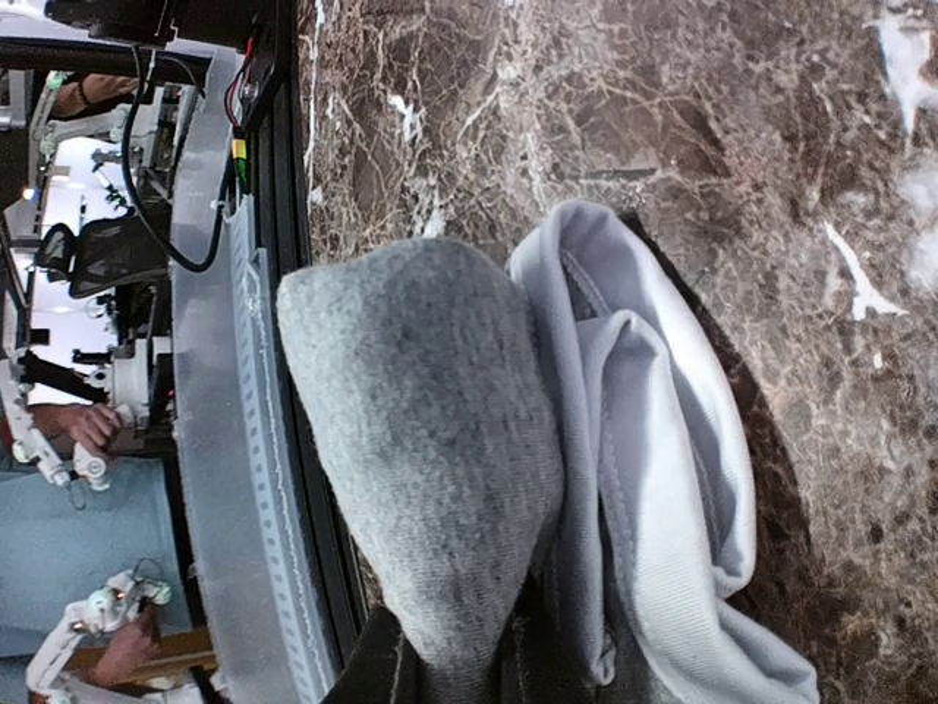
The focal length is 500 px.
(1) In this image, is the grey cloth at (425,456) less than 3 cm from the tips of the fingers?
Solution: No
